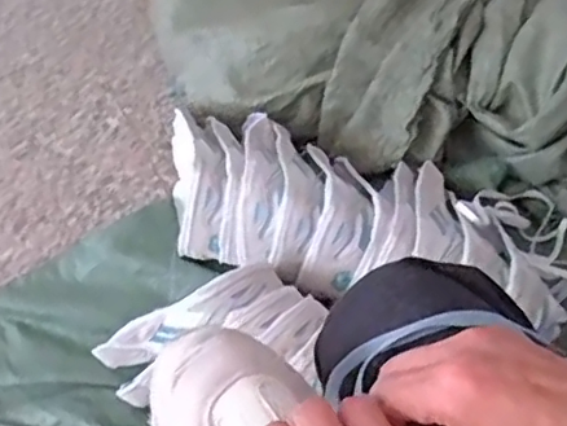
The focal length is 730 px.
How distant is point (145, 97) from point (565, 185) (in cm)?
61.6

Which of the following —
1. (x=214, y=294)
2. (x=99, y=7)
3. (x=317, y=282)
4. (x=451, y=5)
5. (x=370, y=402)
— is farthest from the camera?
(x=99, y=7)

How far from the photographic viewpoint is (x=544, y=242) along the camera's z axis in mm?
915

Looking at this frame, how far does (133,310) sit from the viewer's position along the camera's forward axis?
0.905 metres

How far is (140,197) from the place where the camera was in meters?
1.017

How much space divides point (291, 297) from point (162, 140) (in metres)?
0.383

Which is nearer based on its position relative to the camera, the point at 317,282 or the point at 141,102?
the point at 317,282

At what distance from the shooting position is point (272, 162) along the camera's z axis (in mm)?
863

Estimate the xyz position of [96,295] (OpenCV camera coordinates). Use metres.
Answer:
(-0.229, 0.101, 0.915)

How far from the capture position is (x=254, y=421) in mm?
363

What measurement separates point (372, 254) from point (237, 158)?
7.80 inches

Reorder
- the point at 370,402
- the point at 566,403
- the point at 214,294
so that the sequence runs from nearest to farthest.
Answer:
the point at 566,403 → the point at 370,402 → the point at 214,294

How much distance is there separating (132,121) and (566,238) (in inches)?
24.76

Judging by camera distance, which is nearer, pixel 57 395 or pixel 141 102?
pixel 57 395

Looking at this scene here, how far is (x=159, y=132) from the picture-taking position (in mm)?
1069

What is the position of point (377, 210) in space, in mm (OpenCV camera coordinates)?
(106, -3, 821)

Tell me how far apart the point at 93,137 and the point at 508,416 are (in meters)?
0.881

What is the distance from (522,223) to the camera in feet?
2.960

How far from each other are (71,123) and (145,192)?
0.179 m

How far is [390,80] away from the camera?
35.95 inches

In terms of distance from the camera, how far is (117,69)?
1135mm

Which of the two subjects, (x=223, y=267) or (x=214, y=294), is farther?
(x=223, y=267)

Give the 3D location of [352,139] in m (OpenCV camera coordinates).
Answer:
(0.091, -0.097, 0.958)
